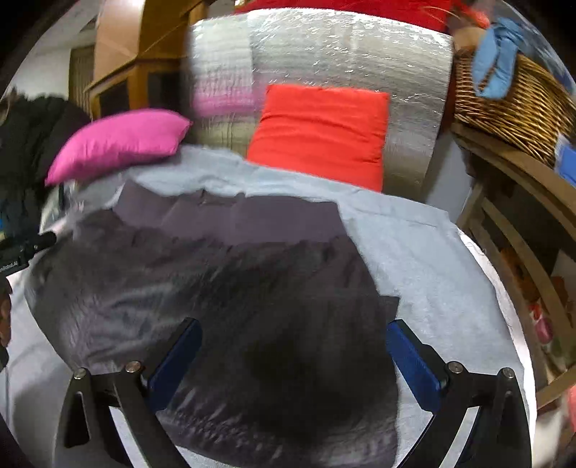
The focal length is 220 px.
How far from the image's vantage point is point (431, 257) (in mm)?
318

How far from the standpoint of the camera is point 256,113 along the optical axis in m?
0.70

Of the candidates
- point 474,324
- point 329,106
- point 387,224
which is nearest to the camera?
point 474,324

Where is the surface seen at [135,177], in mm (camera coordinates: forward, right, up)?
(416, -372, 174)

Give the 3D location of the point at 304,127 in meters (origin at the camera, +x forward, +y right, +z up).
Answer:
(0.561, 0.037, 0.347)

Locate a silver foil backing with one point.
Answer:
[324, 50]

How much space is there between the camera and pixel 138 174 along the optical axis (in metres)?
0.42

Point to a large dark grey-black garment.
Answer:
[223,295]

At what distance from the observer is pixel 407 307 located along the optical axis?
24.0cm

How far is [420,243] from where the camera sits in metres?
0.35

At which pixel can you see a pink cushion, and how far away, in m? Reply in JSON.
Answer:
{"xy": [119, 142], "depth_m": 0.340}

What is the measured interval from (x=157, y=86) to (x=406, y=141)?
946 mm

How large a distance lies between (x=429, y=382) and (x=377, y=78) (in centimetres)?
77.1

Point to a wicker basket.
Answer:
(511, 104)

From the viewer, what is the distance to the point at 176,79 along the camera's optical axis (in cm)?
62.4

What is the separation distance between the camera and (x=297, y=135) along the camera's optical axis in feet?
1.84

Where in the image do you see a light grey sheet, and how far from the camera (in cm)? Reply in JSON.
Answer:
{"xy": [425, 259], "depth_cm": 31.4}

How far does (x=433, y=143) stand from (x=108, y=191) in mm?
979

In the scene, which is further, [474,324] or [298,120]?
[298,120]

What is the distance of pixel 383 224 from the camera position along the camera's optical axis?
1.273 ft

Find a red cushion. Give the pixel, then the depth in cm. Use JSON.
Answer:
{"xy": [320, 133], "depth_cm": 55.1}

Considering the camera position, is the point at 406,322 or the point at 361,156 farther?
the point at 361,156

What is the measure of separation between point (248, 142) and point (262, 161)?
0.30m
